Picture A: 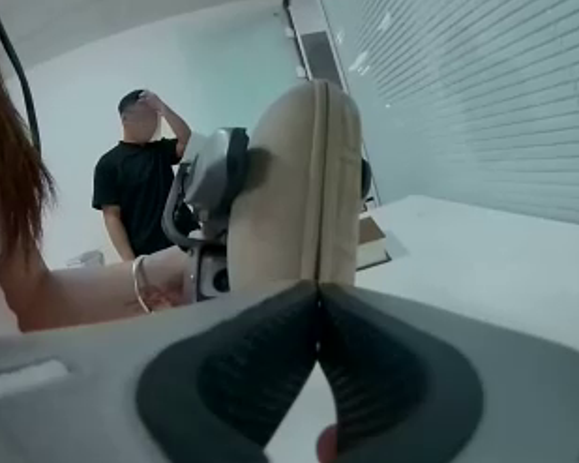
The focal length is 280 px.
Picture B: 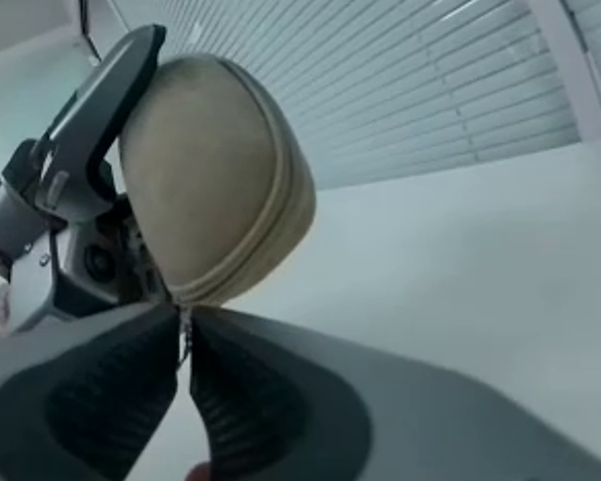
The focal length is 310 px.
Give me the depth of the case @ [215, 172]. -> 10.6 cm
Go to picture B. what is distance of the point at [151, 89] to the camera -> 11.6 cm
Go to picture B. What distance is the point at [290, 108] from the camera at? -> 66.3 cm
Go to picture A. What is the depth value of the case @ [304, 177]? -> 13.1 cm
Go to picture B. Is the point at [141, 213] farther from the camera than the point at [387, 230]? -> No
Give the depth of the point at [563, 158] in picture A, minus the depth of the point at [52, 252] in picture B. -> 22.3 cm
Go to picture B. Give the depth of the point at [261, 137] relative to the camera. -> 10.9 cm
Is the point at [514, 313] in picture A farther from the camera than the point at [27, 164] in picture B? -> Yes
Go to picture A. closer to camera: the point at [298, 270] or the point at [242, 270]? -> The point at [298, 270]
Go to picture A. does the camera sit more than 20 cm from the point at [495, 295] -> Yes
